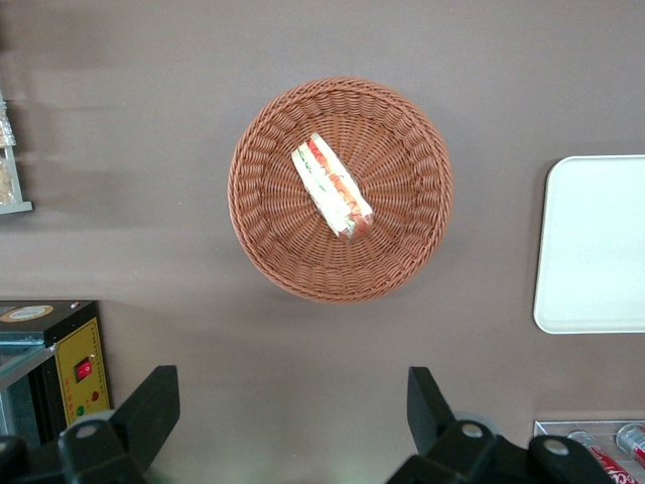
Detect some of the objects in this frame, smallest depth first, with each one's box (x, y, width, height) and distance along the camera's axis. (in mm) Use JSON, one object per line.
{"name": "packaged bread", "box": [291, 133, 82, 108], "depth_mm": 454}
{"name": "black and yellow machine", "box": [0, 300, 111, 147], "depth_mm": 494}
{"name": "brown wicker basket", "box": [229, 78, 224, 224], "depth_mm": 537}
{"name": "white rack", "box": [0, 91, 32, 124], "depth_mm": 547}
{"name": "packaged bread", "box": [0, 157, 15, 48], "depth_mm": 547}
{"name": "white tray", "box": [534, 155, 111, 179], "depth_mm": 583}

